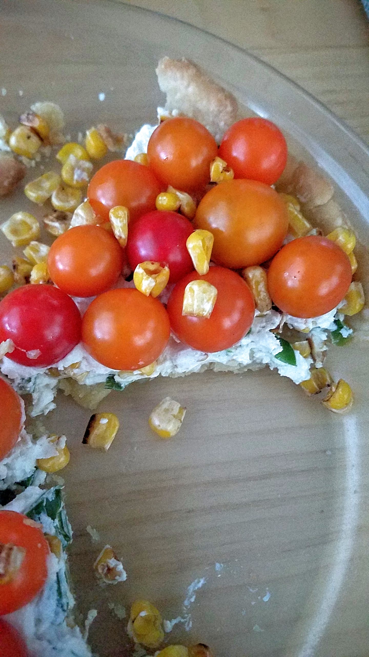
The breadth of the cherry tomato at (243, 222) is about 1.0 inches.
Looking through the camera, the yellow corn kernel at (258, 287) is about 7.2 inches away.
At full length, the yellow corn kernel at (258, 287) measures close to 0.6 inches.
